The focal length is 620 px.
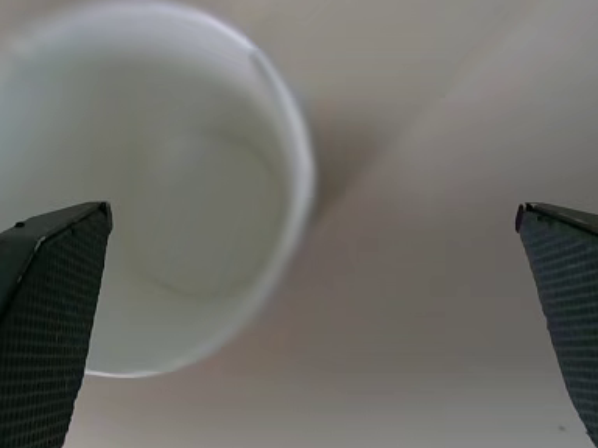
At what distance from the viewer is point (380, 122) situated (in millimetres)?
208

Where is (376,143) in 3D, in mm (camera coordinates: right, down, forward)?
(25, -27, 207)

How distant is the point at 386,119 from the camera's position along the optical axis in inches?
8.20

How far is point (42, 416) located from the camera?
0.072 meters

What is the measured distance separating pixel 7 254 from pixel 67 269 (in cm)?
1.1

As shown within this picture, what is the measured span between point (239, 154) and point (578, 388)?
0.130 m

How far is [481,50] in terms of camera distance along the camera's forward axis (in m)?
0.208

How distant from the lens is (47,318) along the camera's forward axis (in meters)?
0.073

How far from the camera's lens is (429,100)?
20.8cm

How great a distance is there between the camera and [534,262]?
103mm

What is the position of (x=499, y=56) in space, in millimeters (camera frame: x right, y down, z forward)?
(66, -56, 207)

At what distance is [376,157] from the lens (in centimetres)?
20.7

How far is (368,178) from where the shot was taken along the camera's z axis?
0.205 m

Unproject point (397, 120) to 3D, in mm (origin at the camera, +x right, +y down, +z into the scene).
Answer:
(33, -35, 208)
